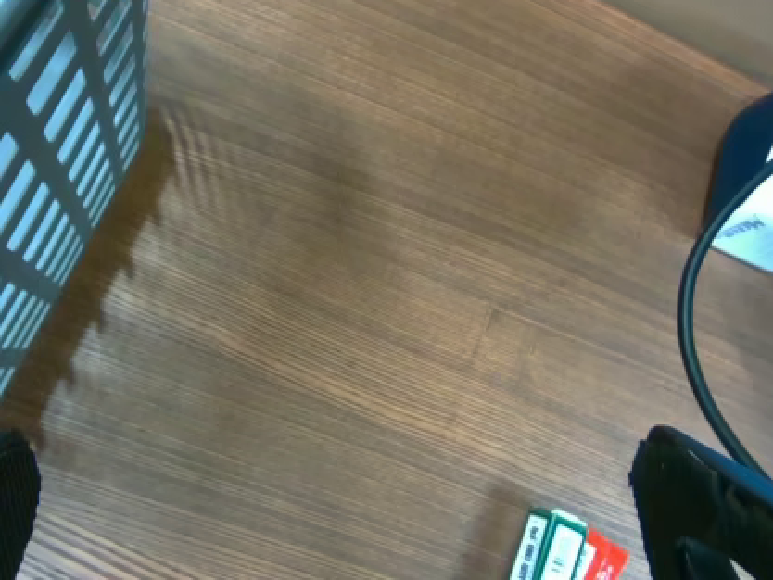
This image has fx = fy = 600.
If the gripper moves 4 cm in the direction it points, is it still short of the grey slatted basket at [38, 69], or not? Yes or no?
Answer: Yes.
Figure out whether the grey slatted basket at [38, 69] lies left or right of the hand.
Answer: left
